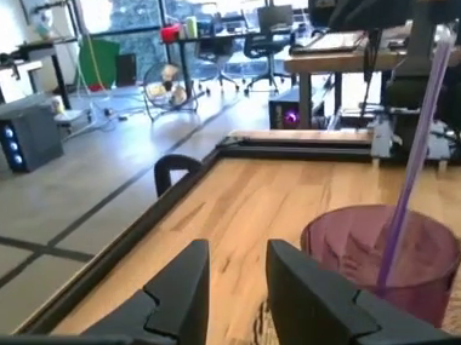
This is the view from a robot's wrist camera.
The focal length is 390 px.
What distance is the cup at column 377, row 241 from the robot's fingertips? Approximately 0.201 metres.
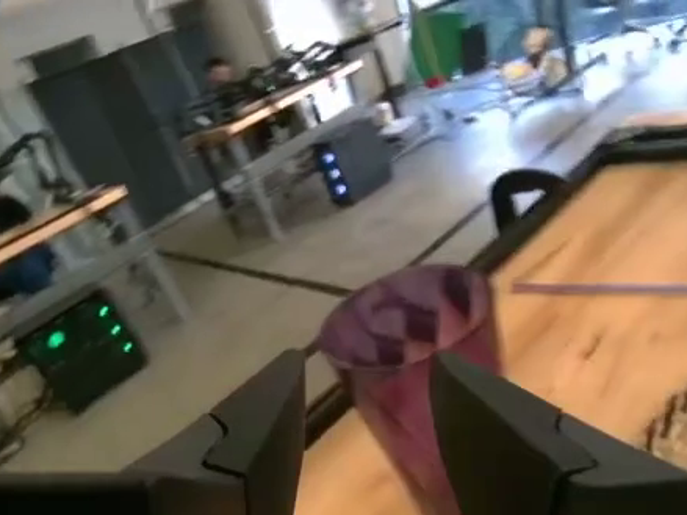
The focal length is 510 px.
What distance is the purple cup at column 415, row 335 from the robot's fingertips? Approximately 0.195 metres.
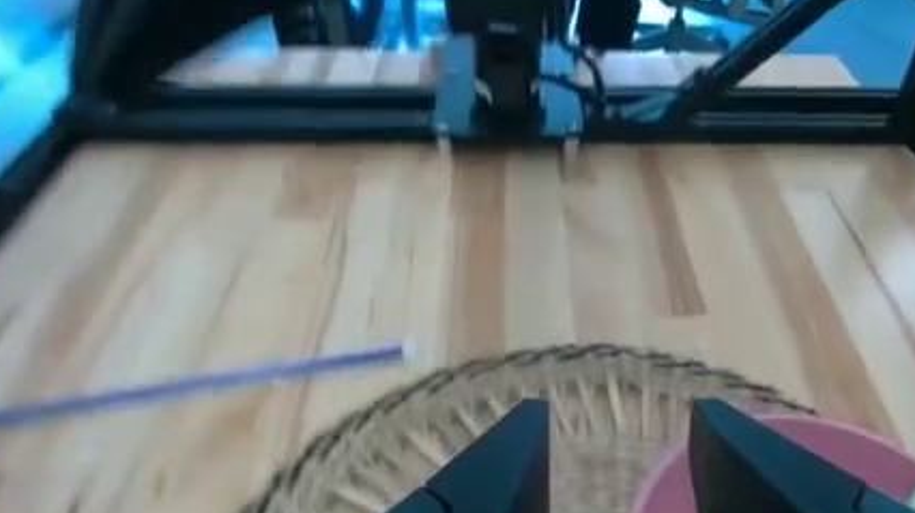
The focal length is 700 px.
What distance is the thin purple stick at column 149, row 389 from the robot's fingertips? Approximately 0.390 metres.
